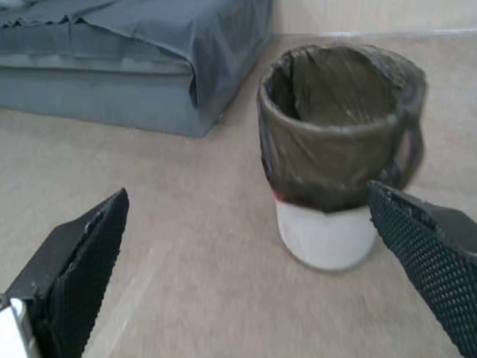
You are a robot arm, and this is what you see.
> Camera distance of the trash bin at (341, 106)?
~21.5 in
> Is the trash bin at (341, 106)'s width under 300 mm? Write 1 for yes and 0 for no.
1
